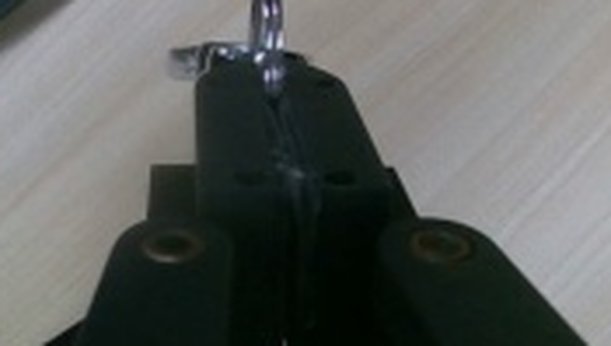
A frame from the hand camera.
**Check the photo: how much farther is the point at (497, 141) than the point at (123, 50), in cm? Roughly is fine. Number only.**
4

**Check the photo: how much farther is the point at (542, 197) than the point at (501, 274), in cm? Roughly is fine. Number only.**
18

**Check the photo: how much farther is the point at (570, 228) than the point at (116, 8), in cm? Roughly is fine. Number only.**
5

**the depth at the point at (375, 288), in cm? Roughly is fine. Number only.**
8

